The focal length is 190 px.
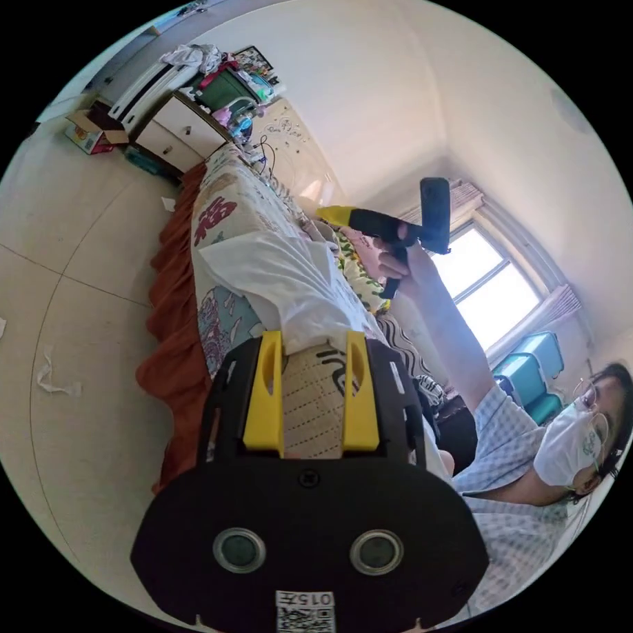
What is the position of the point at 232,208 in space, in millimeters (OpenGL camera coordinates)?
(-190, 246, -376)

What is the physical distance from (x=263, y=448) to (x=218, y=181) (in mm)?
755

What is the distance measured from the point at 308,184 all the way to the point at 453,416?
282.1 centimetres

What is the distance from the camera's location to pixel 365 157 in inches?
79.00

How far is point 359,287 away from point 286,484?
1.955 metres

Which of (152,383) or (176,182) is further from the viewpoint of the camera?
(176,182)

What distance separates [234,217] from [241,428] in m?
0.409

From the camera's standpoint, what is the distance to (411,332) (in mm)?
2220

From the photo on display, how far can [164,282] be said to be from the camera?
430mm

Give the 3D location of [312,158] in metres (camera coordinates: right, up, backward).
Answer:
(-0.040, 1.819, -1.812)

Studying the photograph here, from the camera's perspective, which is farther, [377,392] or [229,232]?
[229,232]

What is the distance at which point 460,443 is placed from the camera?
1.040 m

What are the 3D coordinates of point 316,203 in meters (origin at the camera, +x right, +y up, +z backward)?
(-0.003, 1.472, -2.295)

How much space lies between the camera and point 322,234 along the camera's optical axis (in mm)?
1076

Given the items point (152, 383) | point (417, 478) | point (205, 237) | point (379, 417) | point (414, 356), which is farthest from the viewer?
point (414, 356)

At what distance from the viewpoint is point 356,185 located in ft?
7.689

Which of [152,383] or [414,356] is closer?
[152,383]

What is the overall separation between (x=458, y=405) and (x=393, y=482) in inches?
73.58

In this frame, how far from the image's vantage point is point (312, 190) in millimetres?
2127

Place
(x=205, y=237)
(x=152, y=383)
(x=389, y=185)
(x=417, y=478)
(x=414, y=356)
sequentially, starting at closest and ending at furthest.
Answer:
(x=417, y=478) → (x=152, y=383) → (x=205, y=237) → (x=414, y=356) → (x=389, y=185)

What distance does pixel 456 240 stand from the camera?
7.978ft

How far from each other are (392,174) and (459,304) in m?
2.114

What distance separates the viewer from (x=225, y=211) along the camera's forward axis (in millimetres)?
375
